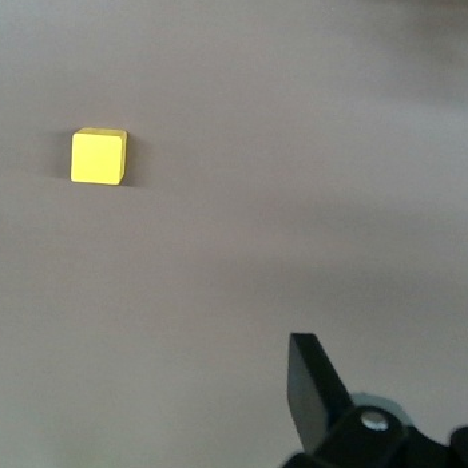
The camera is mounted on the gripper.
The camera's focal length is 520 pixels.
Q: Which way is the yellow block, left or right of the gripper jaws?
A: Left
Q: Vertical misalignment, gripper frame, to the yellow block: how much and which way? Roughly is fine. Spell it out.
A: Nineteen millimetres up
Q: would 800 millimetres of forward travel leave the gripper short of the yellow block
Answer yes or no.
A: No
